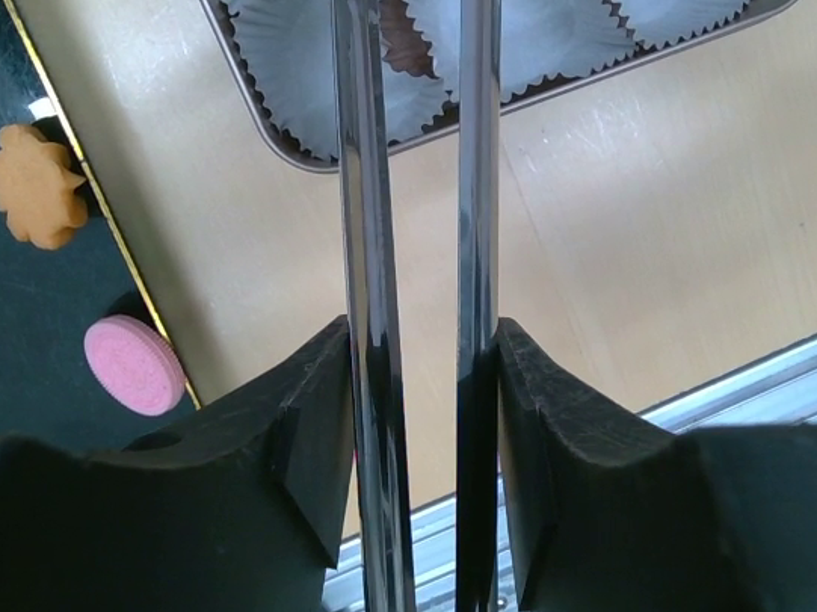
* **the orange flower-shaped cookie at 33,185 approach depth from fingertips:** 2.7 inches
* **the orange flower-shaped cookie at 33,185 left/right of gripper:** Left
